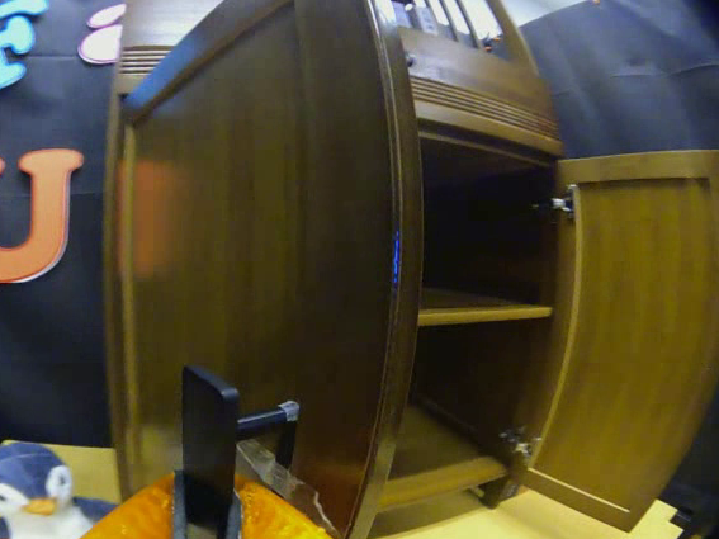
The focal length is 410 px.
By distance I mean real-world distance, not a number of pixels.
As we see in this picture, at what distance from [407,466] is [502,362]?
0.755ft

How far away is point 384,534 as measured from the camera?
1.590 feet

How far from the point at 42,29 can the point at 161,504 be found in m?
1.019

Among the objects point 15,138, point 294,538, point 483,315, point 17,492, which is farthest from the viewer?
point 15,138

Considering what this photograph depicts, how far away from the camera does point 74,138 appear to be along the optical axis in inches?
23.88

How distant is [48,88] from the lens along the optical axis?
1.868ft

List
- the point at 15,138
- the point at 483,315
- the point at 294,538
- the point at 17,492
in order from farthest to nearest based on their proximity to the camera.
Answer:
1. the point at 15,138
2. the point at 483,315
3. the point at 17,492
4. the point at 294,538

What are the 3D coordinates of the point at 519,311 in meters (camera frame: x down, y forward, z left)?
(0.051, 0.462, -0.197)

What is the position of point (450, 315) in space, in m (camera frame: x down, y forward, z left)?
(0.050, 0.414, -0.097)

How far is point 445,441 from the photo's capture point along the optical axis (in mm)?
643

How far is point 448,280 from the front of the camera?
2.495 ft

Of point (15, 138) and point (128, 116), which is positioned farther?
point (15, 138)

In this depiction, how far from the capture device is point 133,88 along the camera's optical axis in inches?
10.70

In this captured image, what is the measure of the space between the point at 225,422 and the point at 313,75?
5.77 inches

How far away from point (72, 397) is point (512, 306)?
79.5cm

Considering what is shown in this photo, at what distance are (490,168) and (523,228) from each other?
0.111 metres

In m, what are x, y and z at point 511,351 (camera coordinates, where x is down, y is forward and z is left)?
(0.134, 0.595, -0.246)

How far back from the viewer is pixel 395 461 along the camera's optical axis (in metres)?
0.574

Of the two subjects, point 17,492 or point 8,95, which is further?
point 8,95

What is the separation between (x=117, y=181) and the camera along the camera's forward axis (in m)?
0.283

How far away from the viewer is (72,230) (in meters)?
0.611

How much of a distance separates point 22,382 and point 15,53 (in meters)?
0.819
